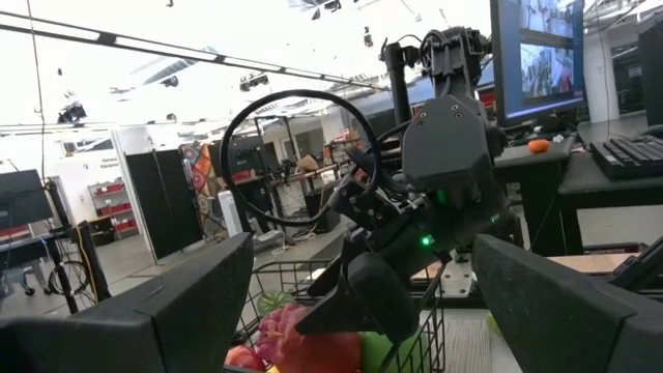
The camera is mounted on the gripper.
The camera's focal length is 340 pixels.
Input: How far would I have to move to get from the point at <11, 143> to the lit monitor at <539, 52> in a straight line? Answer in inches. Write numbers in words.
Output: two hundred seventeen inches
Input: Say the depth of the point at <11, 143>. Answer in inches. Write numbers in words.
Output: one hundred sixty inches
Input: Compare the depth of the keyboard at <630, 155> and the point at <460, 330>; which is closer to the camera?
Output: the point at <460, 330>
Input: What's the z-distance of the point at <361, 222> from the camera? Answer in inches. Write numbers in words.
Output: eleven inches
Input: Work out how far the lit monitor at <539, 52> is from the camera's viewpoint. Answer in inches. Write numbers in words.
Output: thirty-four inches
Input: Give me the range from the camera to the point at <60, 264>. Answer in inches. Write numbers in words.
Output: one hundred three inches
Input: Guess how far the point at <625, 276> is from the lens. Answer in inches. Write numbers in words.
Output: sixteen inches
